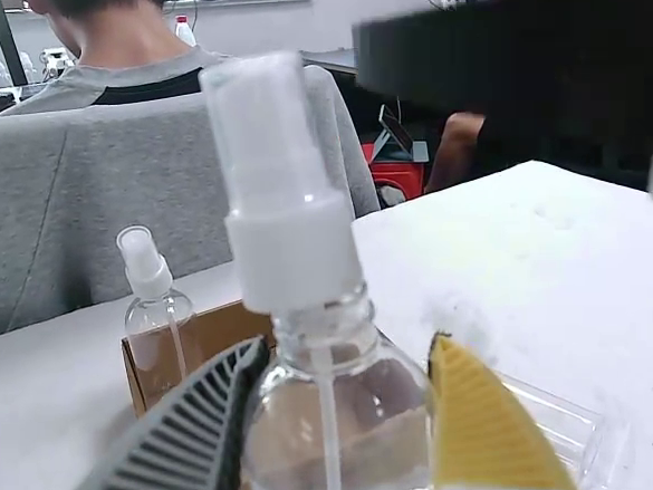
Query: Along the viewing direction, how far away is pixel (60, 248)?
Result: Approximately 47 cm.
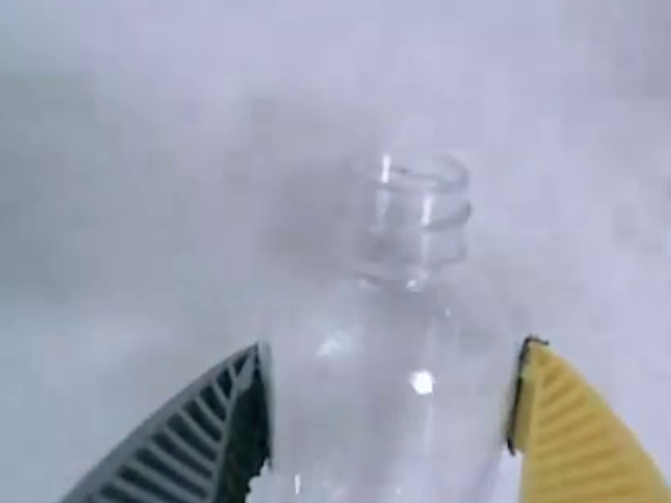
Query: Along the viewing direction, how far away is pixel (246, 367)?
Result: Approximately 12 cm.
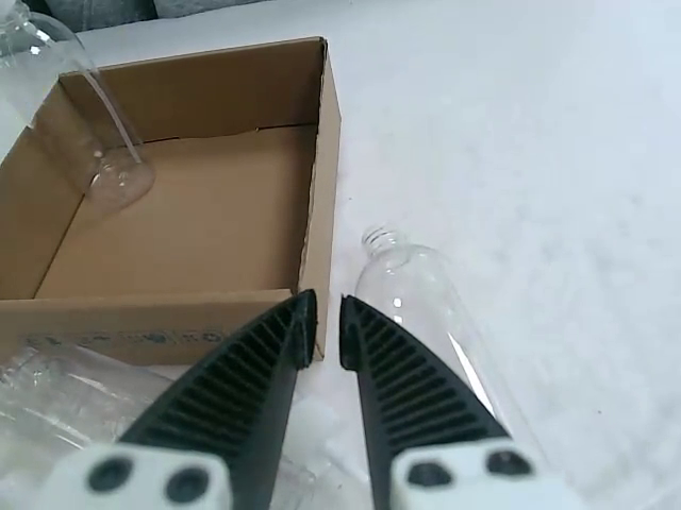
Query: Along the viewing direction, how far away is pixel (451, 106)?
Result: Approximately 33 cm.
